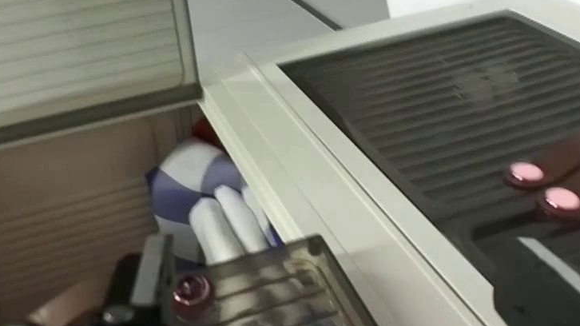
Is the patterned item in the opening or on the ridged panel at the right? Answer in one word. Opening
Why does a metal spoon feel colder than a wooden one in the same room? Metal conducts heat away from your hand faster than wood does.
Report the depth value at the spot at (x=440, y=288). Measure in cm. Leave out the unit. 26.7
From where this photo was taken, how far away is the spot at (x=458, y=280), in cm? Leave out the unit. 27.0
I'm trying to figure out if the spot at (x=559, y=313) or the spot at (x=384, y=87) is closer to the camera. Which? spot at (x=559, y=313)
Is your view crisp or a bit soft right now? It is a bit soft and blurry.
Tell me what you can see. I can see pale-framed furniture with dark ridged panels, an opening holding a blue-and-white patterned item and some white finger-like shapes, and dark parts with shiny reddish round pieces near the edges.
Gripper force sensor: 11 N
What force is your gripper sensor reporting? 11 N
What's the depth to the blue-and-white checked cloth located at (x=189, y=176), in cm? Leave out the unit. 45.7
